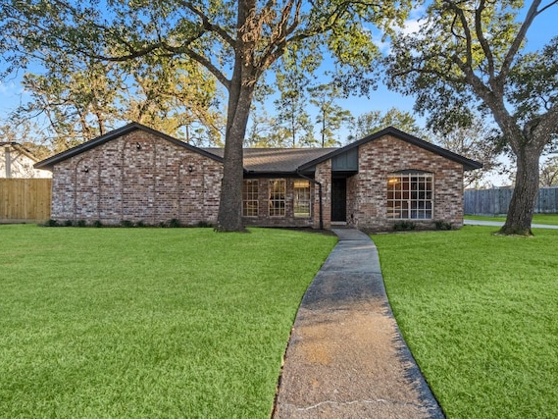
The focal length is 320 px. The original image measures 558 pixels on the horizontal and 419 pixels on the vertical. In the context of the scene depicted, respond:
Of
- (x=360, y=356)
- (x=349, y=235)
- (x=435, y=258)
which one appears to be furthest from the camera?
(x=349, y=235)

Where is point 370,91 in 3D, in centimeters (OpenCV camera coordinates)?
(391, -503, 1386)

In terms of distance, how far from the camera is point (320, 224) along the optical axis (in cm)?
1367

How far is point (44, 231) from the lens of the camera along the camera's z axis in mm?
11514

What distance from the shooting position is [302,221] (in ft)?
49.9

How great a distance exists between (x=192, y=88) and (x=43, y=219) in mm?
11487

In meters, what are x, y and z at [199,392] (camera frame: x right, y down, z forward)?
(-0.52, 1.20, 2.13)

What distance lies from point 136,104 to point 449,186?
21.1m

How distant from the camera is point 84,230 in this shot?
12.2 meters

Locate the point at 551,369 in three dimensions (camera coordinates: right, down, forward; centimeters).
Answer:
(202, 119, 240)

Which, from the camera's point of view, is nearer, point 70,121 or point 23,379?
point 23,379

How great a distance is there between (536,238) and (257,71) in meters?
10.0

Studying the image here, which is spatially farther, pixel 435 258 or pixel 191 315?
pixel 435 258

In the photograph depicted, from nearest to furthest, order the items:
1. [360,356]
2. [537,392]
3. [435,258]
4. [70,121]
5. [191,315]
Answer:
[537,392] < [360,356] < [191,315] < [435,258] < [70,121]

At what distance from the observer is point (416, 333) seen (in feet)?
10.1

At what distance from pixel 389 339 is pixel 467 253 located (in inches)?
193

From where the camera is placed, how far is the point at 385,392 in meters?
2.20

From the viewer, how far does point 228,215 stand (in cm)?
1133

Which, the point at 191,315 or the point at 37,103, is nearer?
the point at 191,315

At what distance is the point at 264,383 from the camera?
2.25 m

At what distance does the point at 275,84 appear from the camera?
15703 millimetres

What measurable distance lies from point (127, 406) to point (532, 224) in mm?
17567

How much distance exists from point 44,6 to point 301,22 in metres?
8.43
